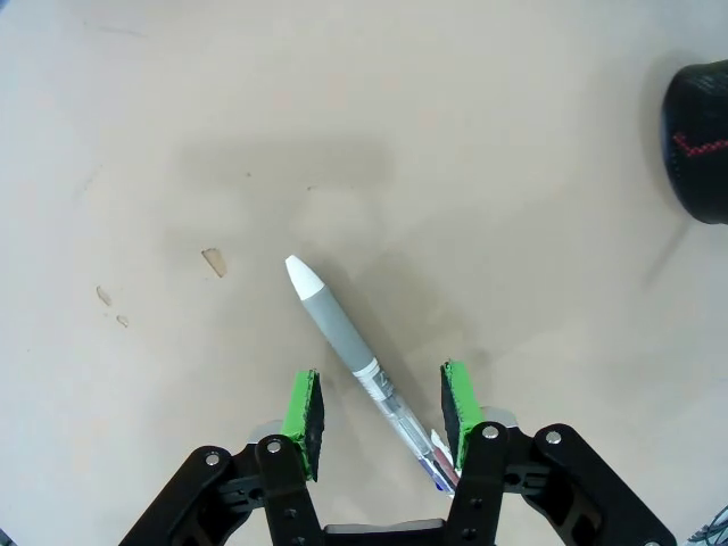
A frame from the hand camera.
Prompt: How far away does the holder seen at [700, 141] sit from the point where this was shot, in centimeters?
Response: The depth is 12.5 centimeters.

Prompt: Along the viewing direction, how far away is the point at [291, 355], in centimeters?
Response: That's 16.5 centimeters.

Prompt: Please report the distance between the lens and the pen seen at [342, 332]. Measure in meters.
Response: The pen seen at [342, 332] sits about 0.154 meters away.

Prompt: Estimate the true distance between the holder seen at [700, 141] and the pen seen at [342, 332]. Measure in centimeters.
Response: Around 17.1 centimeters, point to point.

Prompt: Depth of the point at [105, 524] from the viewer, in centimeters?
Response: Roughly 19.7 centimeters from the viewpoint.

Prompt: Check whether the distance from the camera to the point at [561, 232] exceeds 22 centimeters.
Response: No

